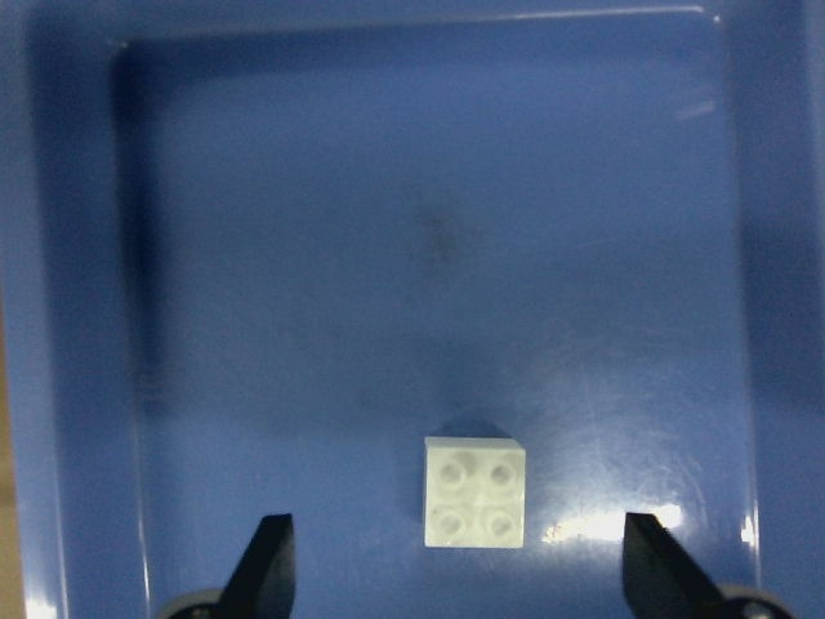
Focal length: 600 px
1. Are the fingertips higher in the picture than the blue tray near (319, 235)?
nope
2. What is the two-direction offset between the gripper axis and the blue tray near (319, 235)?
4.6 cm left; 7.9 cm up
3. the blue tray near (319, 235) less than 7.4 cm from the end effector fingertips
nope
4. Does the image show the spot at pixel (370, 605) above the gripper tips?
nope
